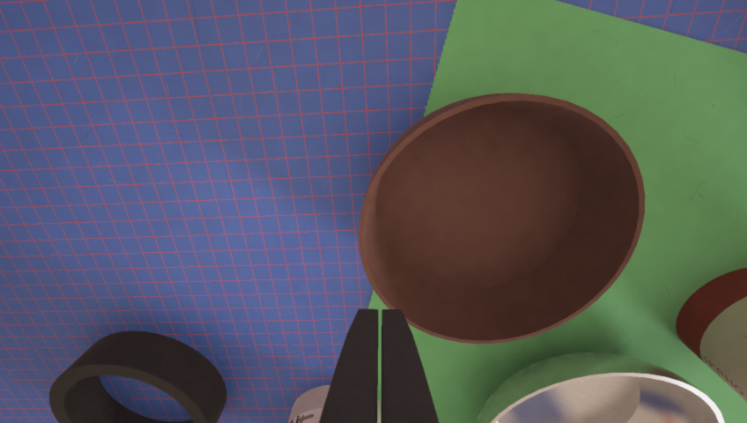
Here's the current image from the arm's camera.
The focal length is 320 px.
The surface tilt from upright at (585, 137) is 8°.
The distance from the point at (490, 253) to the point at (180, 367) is 18.4 centimetres.
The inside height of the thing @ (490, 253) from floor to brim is 3.0 centimetres.
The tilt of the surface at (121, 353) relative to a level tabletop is 90°.
